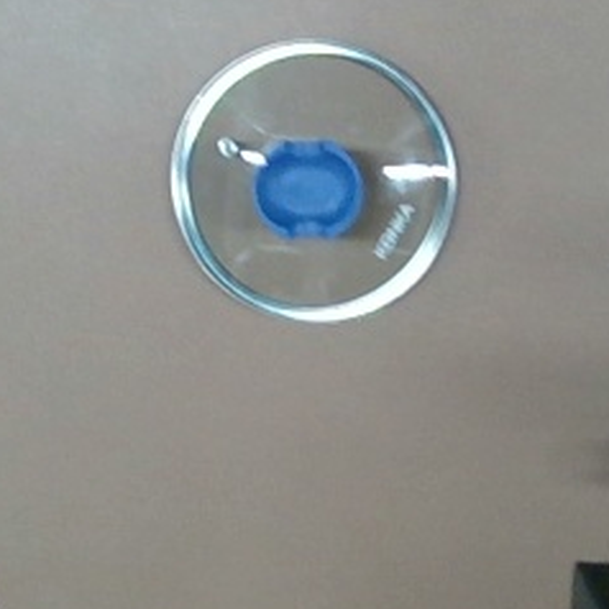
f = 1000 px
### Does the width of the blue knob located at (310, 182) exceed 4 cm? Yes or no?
yes

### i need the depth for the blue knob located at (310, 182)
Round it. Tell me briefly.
Somewhere near 56 cm.

